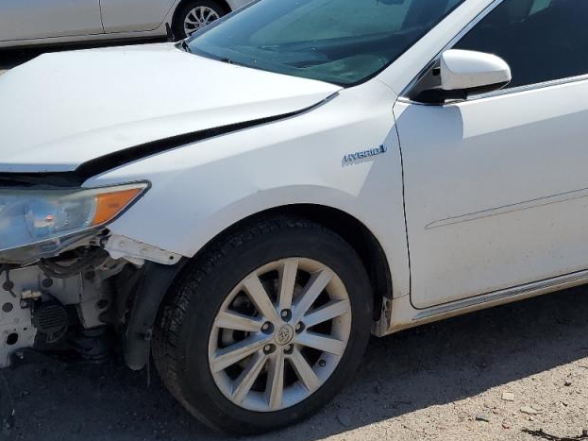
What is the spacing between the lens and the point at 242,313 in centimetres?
366

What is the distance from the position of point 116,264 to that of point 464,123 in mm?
1411

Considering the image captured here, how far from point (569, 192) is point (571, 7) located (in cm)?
84

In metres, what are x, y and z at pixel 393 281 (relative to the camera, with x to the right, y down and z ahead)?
(0.38, 0.23, 3.88)

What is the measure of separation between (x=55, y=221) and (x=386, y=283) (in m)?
1.25

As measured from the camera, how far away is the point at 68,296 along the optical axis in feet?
11.8

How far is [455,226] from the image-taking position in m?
3.94

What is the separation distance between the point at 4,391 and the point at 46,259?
96cm

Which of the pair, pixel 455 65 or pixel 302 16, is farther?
pixel 302 16

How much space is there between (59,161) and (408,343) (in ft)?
6.08

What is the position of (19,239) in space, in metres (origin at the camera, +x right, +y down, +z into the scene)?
(-0.88, 0.06, 3.40)

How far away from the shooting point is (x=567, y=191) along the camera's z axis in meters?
4.17

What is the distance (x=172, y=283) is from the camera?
3.53 meters

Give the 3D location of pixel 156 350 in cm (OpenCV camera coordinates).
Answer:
(-47, 45, 361)

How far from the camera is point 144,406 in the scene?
404 cm

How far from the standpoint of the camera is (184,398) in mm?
3595

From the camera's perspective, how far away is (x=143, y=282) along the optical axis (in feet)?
11.5

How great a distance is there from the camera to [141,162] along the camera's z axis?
3.48 metres

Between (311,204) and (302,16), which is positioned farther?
(302,16)

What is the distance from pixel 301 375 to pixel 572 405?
1.09m

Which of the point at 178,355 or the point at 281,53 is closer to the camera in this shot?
the point at 178,355
